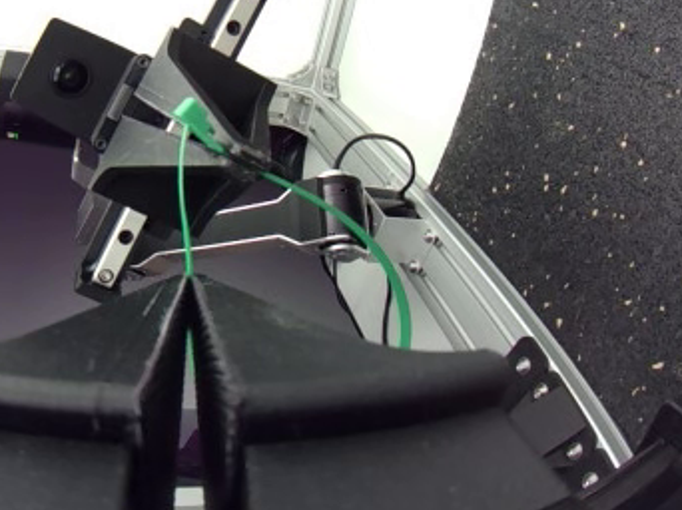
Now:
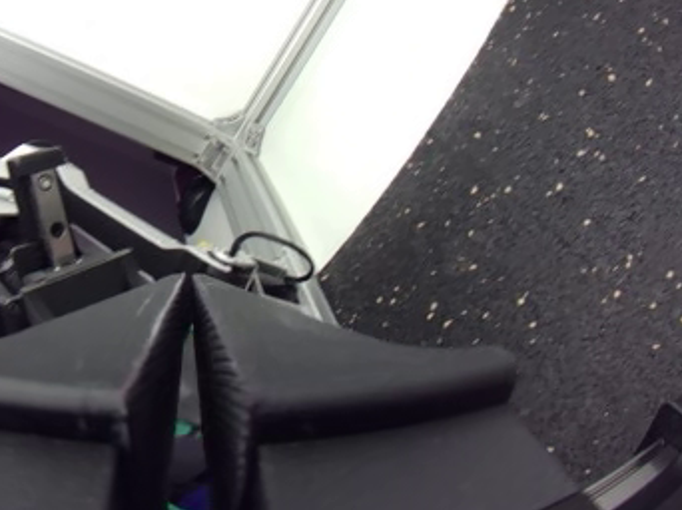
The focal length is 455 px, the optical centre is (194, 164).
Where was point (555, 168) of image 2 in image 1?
[613, 10]
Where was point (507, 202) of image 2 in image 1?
[581, 56]
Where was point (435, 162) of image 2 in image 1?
[506, 43]
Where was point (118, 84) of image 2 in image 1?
hidden
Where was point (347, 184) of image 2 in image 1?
[432, 93]
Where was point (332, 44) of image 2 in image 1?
out of view
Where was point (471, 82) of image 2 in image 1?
out of view
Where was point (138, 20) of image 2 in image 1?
[187, 3]
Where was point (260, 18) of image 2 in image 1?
out of view
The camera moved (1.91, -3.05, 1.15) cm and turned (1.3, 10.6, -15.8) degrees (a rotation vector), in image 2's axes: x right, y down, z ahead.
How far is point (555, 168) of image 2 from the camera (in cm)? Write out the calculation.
Same point in image 1: (613, 10)
Lens distortion: too large to triangulate
Depth by eye ~ 26.9 cm
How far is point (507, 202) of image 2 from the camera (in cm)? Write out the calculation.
Same point in image 1: (581, 56)
Lens distortion: too large to triangulate
Depth by eye ~ 30.4 cm
